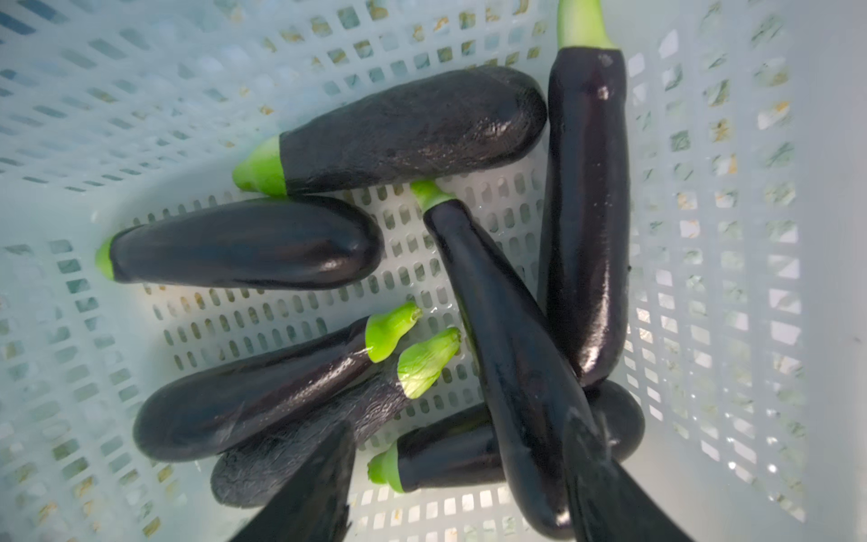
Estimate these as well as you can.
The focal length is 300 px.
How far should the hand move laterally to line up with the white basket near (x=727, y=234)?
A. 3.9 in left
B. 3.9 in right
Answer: B. 3.9 in right
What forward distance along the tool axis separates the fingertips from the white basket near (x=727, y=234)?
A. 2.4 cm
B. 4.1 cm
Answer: B. 4.1 cm
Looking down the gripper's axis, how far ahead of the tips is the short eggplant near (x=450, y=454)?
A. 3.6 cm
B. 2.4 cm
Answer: A. 3.6 cm
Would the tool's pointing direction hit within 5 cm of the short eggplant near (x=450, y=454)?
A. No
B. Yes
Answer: A. No
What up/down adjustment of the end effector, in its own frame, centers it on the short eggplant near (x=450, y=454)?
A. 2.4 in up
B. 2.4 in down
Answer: B. 2.4 in down
